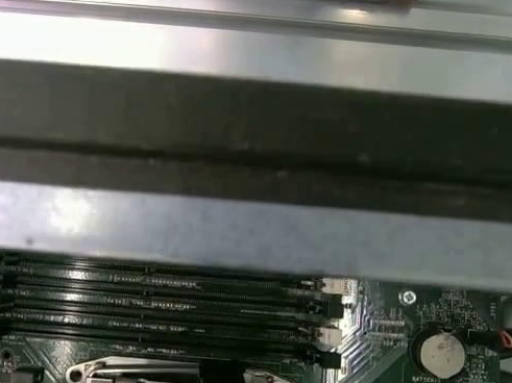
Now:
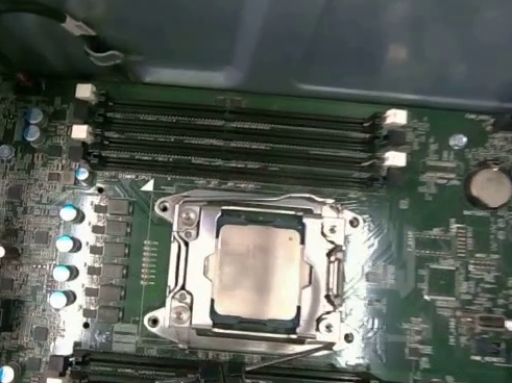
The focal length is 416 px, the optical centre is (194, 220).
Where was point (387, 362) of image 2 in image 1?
out of view
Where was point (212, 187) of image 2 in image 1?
[130, 353]
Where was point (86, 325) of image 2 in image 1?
out of view
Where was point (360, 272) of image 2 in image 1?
out of view
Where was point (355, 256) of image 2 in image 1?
out of view
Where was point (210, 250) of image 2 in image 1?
out of view
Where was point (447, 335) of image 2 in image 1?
out of view
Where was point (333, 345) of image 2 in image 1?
out of view
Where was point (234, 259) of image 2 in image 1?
out of view
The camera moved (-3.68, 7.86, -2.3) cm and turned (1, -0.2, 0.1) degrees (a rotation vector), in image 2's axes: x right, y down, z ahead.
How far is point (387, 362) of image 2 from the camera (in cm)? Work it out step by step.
In image 1: out of view, so can't triangulate
Estimated depth ~ 19.7 cm
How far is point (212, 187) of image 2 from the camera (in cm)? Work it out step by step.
In image 1: (130, 353)
Lens distortion: small
With the camera's turn undone = (130, 353) rotated by (-1, 0.2, -0.1) degrees = (131, 361)
Parallax in y = 361 - 187 = 174 px
Pixels from centre = 361 - 220 = 141 px
Depth = (focal length * move down - pixels from centre * move ahead) / parallax = (416 * 7.86 - 141 * (-2.3)) / 174 = (3269.76 - (-324.3)) / 174 = 3594.06 / 174 = 20.7 cm
